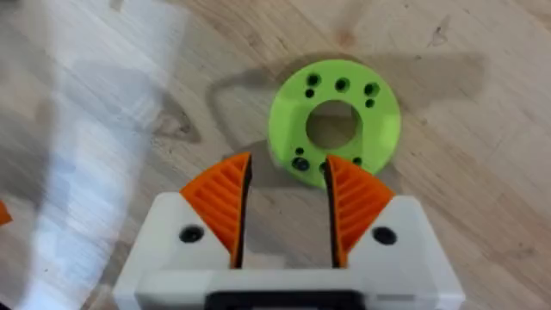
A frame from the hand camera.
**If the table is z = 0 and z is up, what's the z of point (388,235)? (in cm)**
about 12.8 cm

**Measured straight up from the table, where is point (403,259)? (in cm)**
about 14.1 cm

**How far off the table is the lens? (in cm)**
about 23.3 cm

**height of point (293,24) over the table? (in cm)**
about 0.0 cm

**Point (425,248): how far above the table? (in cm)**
about 13.6 cm

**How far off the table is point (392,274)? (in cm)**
about 14.7 cm

